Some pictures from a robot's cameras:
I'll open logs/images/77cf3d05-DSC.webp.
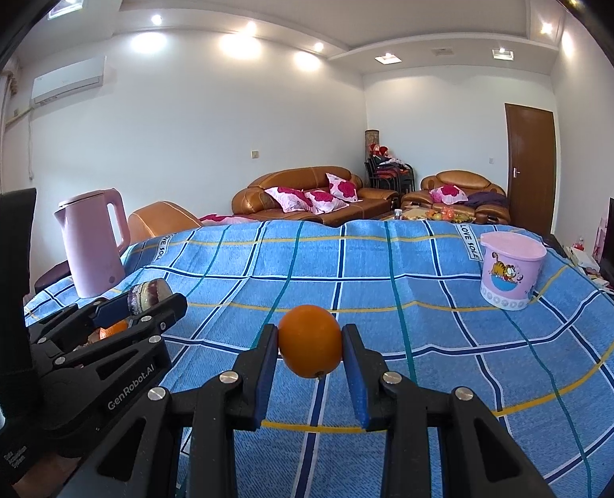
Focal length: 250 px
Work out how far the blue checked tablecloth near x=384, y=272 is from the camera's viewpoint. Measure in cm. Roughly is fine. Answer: 36 centimetres
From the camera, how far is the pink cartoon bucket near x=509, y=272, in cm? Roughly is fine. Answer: 23 centimetres
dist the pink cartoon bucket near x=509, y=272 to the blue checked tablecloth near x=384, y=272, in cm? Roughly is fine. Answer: 19 centimetres
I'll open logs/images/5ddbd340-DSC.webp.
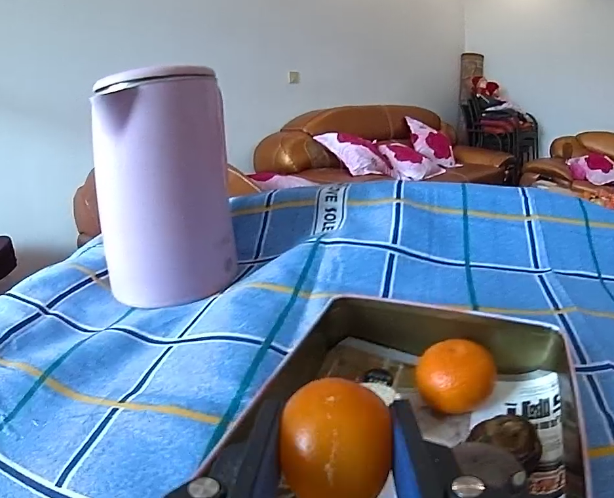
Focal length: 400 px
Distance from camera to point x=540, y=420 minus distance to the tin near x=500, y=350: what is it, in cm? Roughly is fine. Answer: -4 centimetres
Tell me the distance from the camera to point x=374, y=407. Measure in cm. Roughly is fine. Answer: 10 centimetres
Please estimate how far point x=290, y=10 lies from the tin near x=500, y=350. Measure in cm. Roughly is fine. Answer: 292 centimetres
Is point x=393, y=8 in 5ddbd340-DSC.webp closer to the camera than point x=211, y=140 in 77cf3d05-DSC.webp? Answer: Nope
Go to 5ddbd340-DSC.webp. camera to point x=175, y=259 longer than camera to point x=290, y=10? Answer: Nope
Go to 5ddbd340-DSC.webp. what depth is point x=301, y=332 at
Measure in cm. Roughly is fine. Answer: 30 centimetres
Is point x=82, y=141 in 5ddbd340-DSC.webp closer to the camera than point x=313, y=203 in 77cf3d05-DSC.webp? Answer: Yep
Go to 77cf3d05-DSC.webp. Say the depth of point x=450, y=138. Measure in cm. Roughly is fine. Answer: 323 centimetres
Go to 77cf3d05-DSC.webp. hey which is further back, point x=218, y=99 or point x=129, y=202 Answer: Point x=218, y=99
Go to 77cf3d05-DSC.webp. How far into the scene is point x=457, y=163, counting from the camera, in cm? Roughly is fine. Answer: 326 centimetres
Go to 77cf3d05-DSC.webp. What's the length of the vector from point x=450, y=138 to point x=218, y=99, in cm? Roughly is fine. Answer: 345 centimetres
